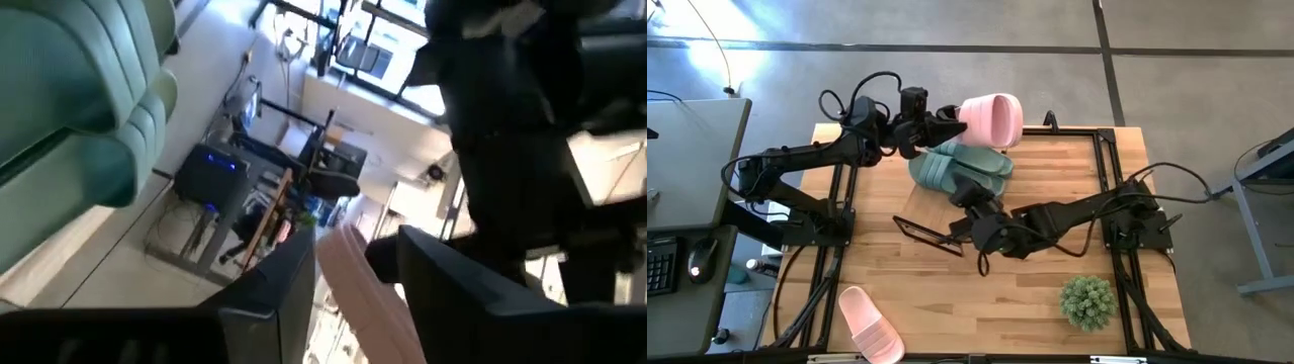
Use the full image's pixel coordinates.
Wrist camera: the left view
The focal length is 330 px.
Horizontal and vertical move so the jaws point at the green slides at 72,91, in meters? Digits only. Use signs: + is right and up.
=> -0.19, +0.04
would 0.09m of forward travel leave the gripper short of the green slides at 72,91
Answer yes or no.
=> Yes
